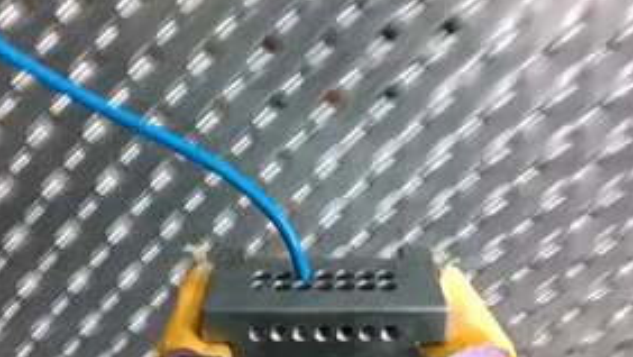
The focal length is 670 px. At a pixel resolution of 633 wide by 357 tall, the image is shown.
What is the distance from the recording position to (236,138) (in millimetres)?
239

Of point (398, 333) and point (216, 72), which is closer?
point (398, 333)

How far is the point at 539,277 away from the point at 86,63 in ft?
0.601

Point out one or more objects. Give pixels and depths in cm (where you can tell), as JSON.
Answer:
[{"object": "blue cable", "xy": [113, 113]}, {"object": "dark grey connector", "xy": [324, 313], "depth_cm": 11.6}]

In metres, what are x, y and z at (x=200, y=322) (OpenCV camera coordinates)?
(-0.021, 0.026, 0.121)

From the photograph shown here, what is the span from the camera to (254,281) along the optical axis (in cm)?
12.5

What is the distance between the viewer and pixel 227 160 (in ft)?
0.796

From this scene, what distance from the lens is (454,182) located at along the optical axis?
0.245 meters

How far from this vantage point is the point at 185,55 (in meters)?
0.228

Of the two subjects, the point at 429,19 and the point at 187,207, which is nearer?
the point at 429,19

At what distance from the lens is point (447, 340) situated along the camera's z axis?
119mm

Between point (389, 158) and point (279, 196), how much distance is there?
4.3cm

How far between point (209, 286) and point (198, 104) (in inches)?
4.76

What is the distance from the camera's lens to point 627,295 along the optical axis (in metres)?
0.262

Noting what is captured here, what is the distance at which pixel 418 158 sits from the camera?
0.792 ft

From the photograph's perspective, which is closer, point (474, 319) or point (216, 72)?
point (474, 319)

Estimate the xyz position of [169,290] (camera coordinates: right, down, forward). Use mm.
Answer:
(-58, 44, 265)

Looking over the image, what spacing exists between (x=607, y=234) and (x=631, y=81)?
5.8 cm
